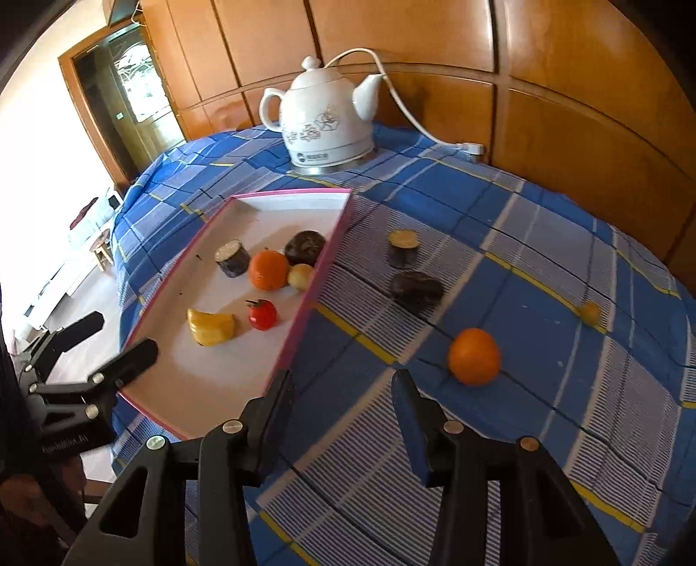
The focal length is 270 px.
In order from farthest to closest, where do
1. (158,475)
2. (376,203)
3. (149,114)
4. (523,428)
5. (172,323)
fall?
(149,114) > (376,203) > (172,323) > (523,428) > (158,475)

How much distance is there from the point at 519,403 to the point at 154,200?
824 mm

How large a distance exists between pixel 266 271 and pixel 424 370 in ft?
0.52

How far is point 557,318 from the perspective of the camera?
0.640 ft

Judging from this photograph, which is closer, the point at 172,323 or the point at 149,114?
the point at 172,323

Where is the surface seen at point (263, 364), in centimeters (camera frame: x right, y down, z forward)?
(-6.6, 5.1, 21.3)

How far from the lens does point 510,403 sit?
165 mm

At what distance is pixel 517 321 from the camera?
20.4cm

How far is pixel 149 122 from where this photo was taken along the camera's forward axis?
2.51 meters

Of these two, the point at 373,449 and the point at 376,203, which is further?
the point at 376,203

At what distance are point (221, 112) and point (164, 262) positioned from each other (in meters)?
0.85

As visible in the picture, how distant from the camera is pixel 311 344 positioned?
221 millimetres

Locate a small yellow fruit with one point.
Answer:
[590, 312]

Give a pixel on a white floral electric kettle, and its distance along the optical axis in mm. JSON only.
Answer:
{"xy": [324, 124], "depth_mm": 326}

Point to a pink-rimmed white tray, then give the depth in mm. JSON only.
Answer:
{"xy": [305, 301], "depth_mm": 212}

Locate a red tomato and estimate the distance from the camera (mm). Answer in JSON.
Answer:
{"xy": [262, 315], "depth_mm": 217}

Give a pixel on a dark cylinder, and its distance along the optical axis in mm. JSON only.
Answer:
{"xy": [403, 248], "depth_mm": 237}

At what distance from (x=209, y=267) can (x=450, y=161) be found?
15.53 inches

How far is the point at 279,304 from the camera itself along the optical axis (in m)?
0.25

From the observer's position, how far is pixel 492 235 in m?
0.26

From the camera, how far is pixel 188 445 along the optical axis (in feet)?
0.22

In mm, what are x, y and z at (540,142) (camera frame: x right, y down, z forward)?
(312, -255, 275)
